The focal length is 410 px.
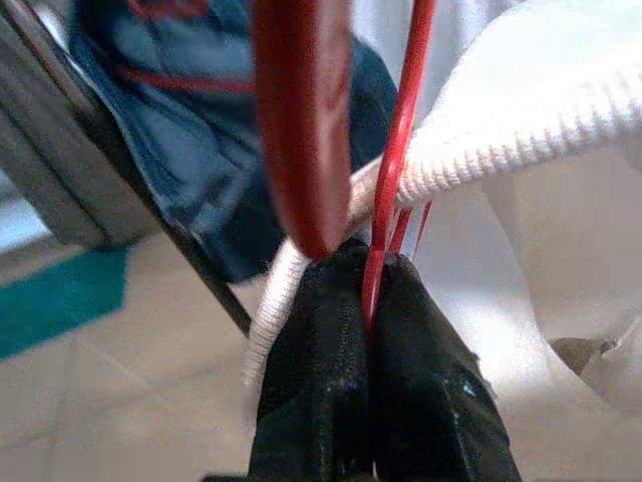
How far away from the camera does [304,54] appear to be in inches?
2.87

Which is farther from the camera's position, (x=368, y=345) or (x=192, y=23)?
(x=192, y=23)

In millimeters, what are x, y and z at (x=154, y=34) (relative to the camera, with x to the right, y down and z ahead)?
(-147, -184, 350)

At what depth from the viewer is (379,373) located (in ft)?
0.205

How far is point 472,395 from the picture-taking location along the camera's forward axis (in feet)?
0.188

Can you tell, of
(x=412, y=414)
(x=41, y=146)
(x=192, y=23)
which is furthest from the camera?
(x=41, y=146)

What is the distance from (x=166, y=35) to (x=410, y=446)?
388mm

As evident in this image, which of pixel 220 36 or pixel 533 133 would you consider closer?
pixel 533 133

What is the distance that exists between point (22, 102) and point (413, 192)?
121.4cm

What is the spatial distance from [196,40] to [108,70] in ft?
0.324

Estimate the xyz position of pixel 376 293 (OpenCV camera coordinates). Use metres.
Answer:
(0.009, 0.009, 0.070)

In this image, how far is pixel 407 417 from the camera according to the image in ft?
0.189

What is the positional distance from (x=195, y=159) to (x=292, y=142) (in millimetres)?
370

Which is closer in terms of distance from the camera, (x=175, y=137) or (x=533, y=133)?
(x=533, y=133)

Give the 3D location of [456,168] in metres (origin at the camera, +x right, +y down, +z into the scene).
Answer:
(0.022, -0.012, 0.065)

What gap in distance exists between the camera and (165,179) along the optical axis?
14.79 inches

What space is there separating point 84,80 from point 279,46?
32.8cm

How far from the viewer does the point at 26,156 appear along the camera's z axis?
102.0cm

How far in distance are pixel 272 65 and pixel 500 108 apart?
0.137 feet

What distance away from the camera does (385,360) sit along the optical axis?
6.2 cm

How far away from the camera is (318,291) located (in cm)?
7.0

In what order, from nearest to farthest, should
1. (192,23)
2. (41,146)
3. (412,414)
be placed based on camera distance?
(412,414)
(192,23)
(41,146)

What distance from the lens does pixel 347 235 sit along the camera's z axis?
8.2 cm
